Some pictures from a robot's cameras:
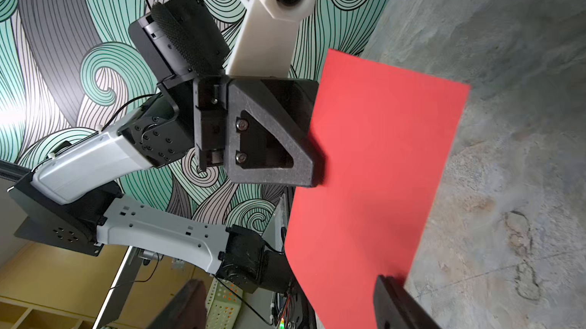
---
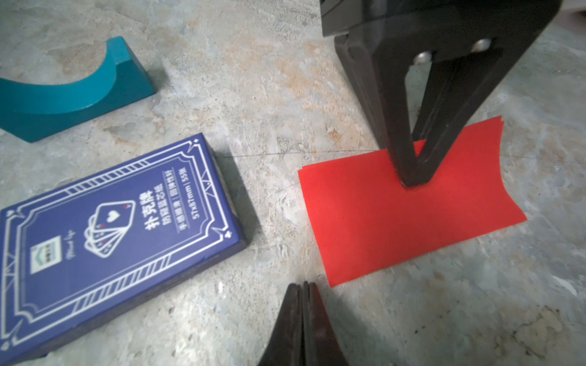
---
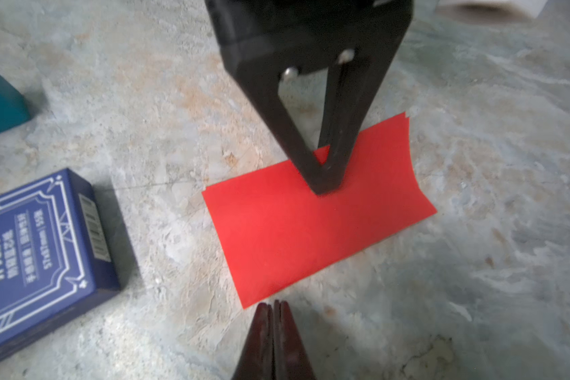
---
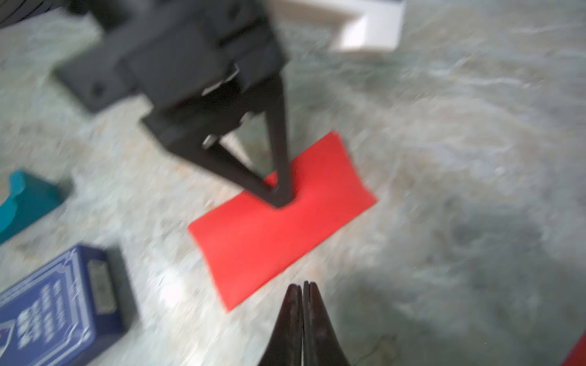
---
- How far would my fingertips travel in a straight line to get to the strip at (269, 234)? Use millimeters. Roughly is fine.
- The strip at (269, 234) sits 51 millimeters from the gripper's fingertips.
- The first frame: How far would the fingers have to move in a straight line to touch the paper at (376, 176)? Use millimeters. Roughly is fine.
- From the end effector fingertips to the paper at (376, 176) it is 53 millimeters.
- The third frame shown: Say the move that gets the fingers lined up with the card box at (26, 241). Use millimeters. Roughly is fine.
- Lining the jaws up with the card box at (26, 241) requires a translation of 101 millimeters to the left and 28 millimeters up.
